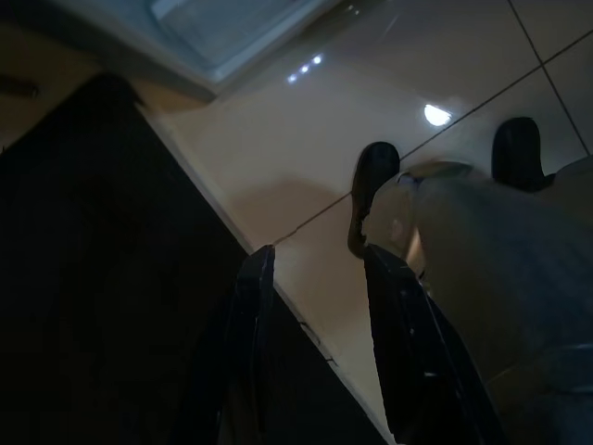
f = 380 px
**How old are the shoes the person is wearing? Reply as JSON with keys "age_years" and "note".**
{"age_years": null, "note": "can't tell the shoes' age from the photo"}

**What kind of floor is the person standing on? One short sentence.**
They're standing on a shiny tiled floor.

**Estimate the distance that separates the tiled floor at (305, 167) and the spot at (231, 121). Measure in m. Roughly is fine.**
0.14m

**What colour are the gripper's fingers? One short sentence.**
The gripper's fingers are black.

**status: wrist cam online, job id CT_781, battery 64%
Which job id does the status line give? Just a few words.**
Job id CT_781

